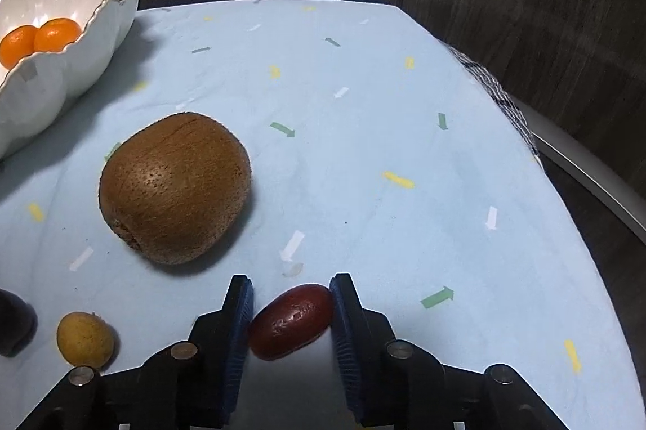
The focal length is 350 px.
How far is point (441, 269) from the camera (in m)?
0.129
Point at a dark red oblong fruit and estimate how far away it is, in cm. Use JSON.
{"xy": [295, 318], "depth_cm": 10.6}
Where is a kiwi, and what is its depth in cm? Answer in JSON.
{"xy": [173, 188], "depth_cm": 10.8}
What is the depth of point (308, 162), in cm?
16.9
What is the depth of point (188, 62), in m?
0.234
